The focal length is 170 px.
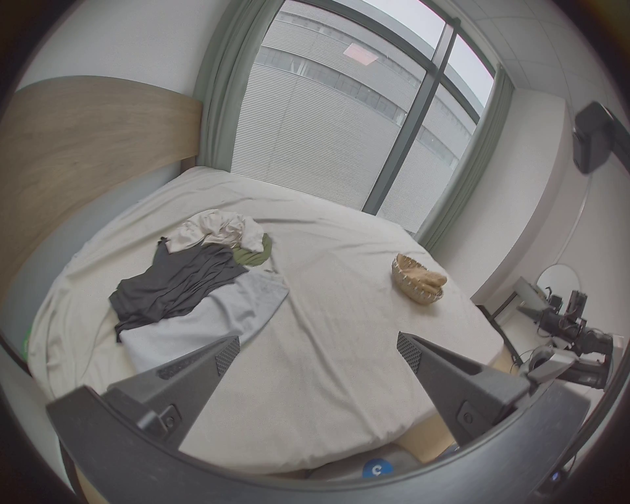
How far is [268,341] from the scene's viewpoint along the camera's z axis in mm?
336

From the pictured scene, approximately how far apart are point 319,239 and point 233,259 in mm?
413

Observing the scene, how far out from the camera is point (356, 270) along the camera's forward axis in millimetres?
677

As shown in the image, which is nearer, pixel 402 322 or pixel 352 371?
pixel 352 371

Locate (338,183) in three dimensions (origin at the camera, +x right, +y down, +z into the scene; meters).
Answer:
(0.216, -0.630, 1.471)

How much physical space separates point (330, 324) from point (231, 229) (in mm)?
416

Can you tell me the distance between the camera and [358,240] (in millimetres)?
928

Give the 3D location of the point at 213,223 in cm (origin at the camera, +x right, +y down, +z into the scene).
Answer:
(-31.7, -9.1, 47.9)

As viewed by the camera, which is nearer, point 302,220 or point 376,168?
point 302,220

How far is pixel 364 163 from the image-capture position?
55.77 inches

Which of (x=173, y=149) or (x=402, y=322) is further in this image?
(x=173, y=149)

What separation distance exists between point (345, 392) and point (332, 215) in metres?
0.994

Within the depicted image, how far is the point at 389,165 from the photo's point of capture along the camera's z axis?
141.0 centimetres

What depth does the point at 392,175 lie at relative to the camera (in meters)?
1.399

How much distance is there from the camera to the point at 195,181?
79.9cm

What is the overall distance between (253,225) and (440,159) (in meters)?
1.912

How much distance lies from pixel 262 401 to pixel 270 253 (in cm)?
43.7

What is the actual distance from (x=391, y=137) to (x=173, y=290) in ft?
6.048

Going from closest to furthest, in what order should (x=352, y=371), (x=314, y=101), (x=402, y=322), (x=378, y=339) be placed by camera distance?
(x=352, y=371)
(x=378, y=339)
(x=402, y=322)
(x=314, y=101)

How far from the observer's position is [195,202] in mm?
642

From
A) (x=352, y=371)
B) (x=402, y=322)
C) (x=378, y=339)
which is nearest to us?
(x=352, y=371)

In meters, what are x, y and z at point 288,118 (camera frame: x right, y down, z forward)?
(-0.204, -1.028, 1.090)

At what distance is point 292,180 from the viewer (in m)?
1.366
